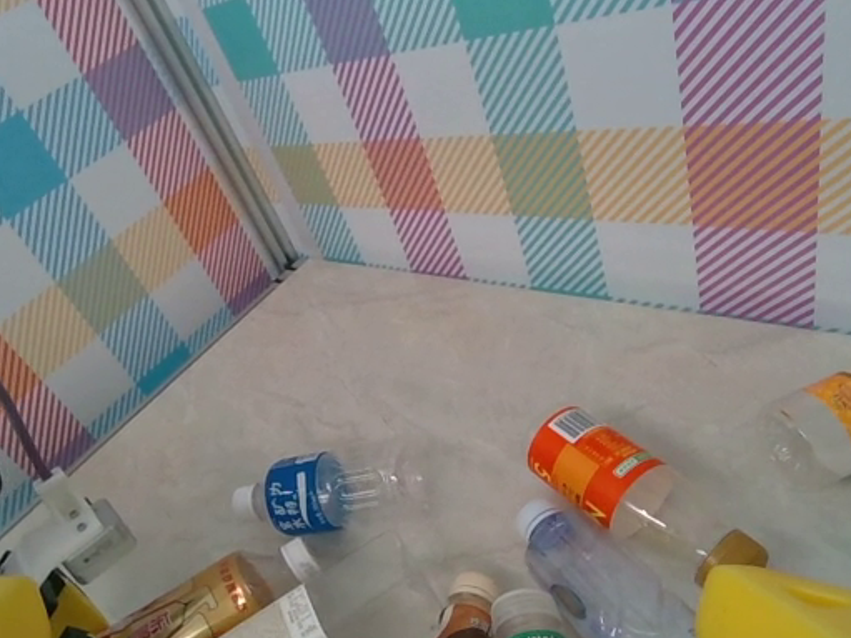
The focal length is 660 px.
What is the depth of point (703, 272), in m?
0.554
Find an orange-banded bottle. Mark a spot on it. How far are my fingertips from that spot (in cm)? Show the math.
Where the fingertips would meet: at (369, 605), depth ≈ 9.3 cm
Orange-banded bottle: at (605, 473), depth ≈ 41.4 cm
Forward = object depth - fingertip depth = 41.4 - 9.3 = 32.1 cm
Right of the fingertips ≈ 15.5 cm
Down from the fingertips ≈ 3.8 cm
Total distance = √(forward² + right² + down²) = √(32.1² + 15.5² + 3.8²) = 35.8 cm
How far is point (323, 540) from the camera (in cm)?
53.8
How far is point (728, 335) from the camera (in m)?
0.534
